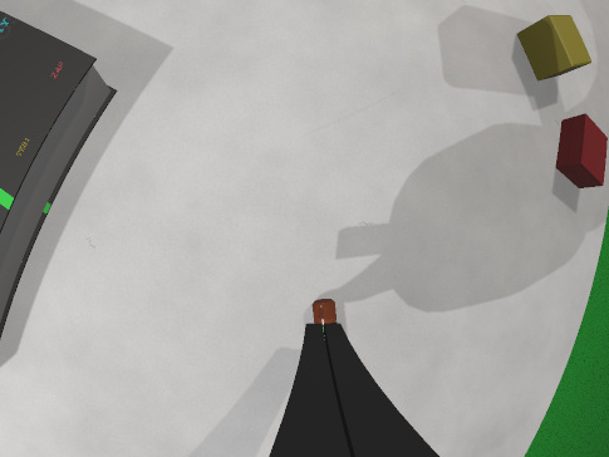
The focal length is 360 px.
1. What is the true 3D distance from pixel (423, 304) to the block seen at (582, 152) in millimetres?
133
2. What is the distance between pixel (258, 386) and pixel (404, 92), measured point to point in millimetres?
146
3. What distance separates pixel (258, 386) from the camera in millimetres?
140
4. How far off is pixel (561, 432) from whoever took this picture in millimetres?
1045
